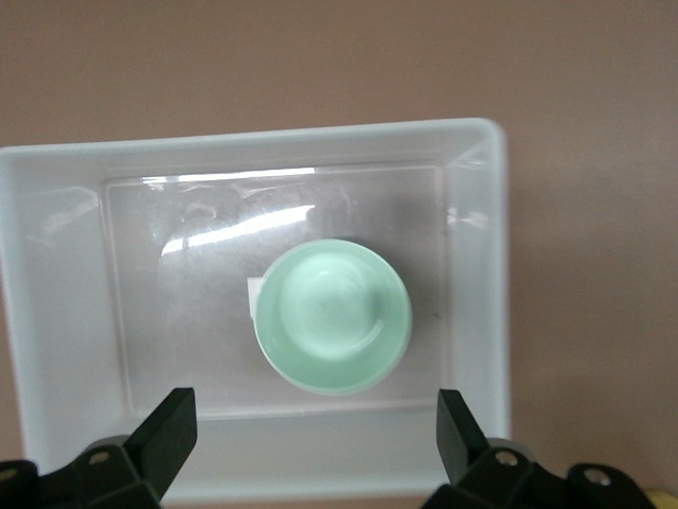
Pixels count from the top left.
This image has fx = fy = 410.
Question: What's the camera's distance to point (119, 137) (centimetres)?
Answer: ~34.3 centimetres

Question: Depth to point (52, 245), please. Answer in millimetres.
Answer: ~293 millimetres

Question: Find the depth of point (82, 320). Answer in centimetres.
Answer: ~32.2 centimetres

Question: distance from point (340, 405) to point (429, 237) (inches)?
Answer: ~6.6 inches

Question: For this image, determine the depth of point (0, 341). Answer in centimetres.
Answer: ~36.0 centimetres

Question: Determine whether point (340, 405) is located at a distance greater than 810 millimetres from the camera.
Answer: nope

